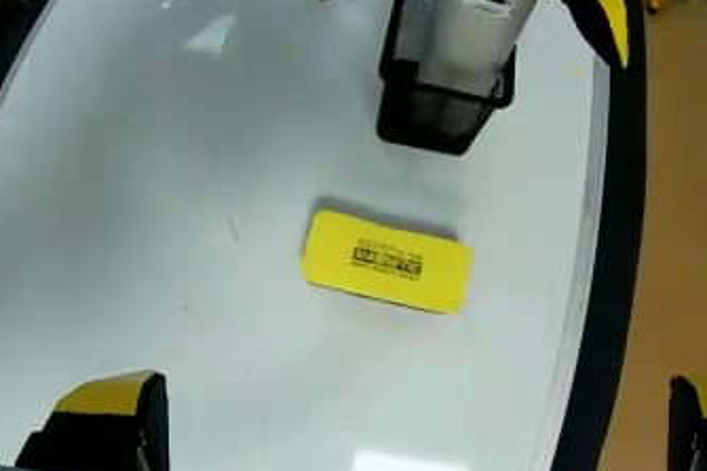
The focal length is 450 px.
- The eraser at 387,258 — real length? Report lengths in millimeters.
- around 111 millimeters
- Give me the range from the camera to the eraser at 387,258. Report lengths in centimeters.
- around 29 centimeters
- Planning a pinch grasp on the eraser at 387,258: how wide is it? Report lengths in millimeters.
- around 47 millimeters
